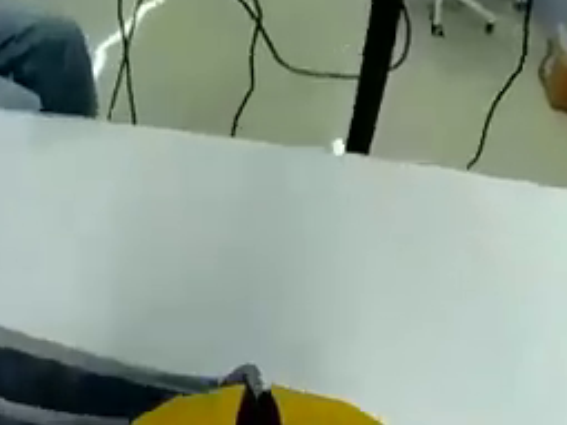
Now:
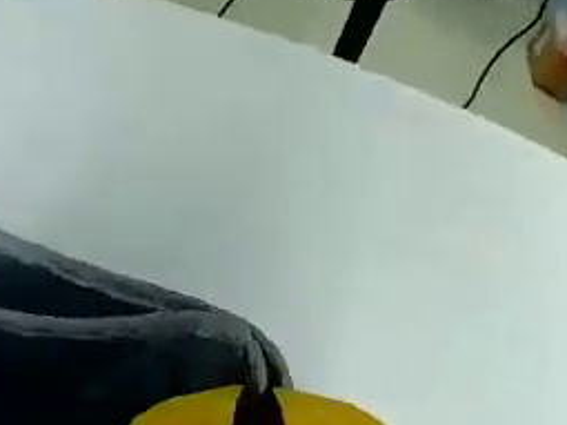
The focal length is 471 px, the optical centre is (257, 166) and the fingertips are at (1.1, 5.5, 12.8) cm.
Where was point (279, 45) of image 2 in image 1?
[283, 153]
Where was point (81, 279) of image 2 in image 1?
[142, 380]
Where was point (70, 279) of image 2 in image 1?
[134, 381]
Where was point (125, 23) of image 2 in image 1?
[145, 155]
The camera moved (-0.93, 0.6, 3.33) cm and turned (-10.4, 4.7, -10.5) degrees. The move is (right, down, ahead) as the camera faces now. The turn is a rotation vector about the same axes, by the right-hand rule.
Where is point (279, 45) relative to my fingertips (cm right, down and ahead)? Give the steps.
In image 1: (283, 153)
Lens distortion: too large to triangulate
Depth by eye ≈ 23.3 cm
Right of the camera = (x - centre x) × depth / focal length = (279 - 257) × 23.3 / 471 = 1.1 cm
Down from the camera = (y - centre y) × depth / focal length = (45 - 166) × 23.3 / 471 = -6.0 cm
From the fingertips = (right, down, depth) - fingertips = (1.1, -6.0, 23.3) - (1.1, 5.5, 12.8) = (0.0, -11.5, 10.5) cm
Between the fingers? no
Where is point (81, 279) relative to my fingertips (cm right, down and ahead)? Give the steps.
In image 1: (142, 380)
Lens distortion: too large to triangulate
Depth by eye ≈ 14.0 cm
Right of the camera ≈ -5.6 cm
Down from the camera ≈ 3.6 cm
From the fingertips = (right, down, depth) - fingertips = (-5.6, 3.6, 14.0) - (1.1, 5.5, 12.8) = (-6.7, -1.9, 1.2) cm
Between the fingers? no
